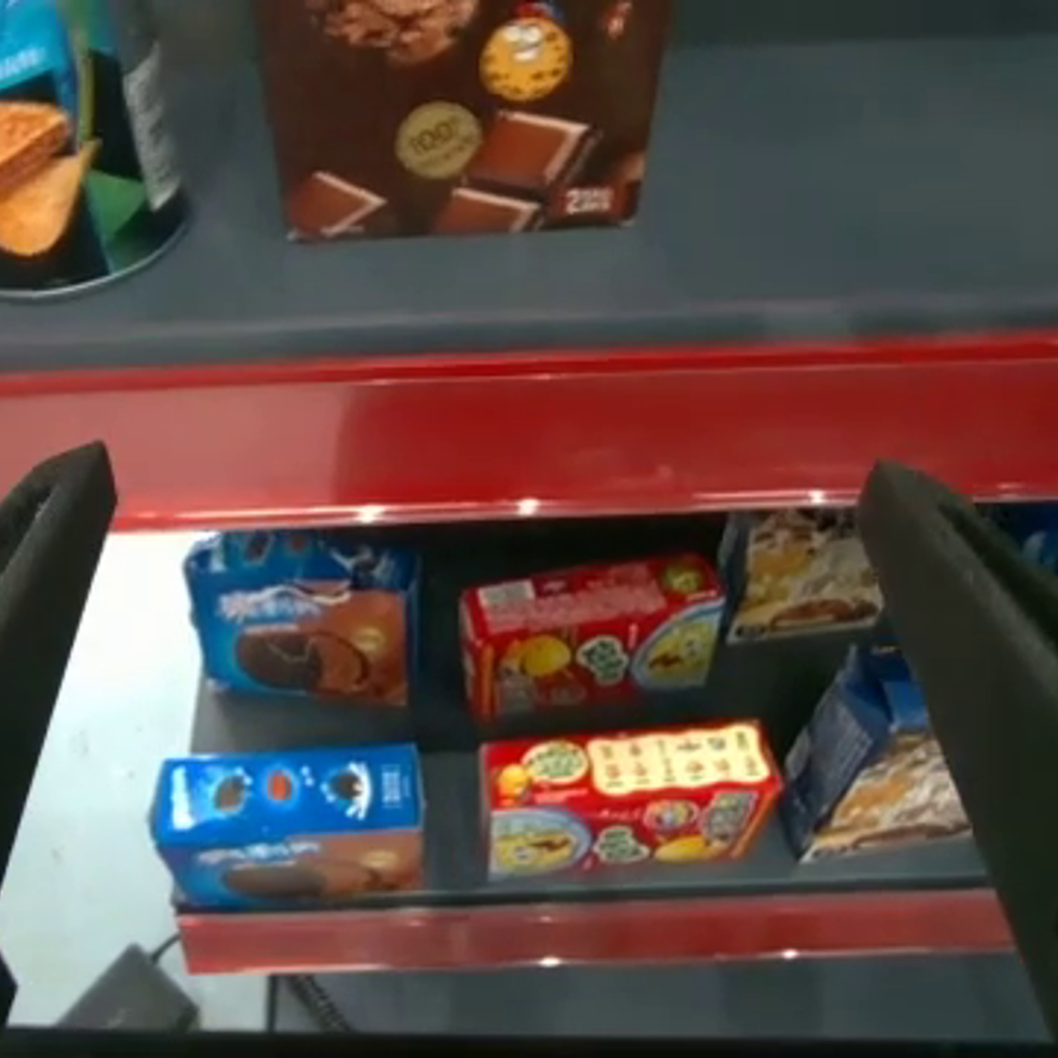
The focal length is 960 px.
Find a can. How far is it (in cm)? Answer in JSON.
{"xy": [7, 86], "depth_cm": 20.7}
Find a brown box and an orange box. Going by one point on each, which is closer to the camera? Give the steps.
Brown box: at (462, 107), depth ≈ 22.0 cm
Orange box: at (659, 794), depth ≈ 49.8 cm
Comparison: 22.0 < 49.8
Closer to the camera: brown box
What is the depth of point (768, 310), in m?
0.226
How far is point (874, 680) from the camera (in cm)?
45.8
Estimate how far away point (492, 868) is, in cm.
53.5
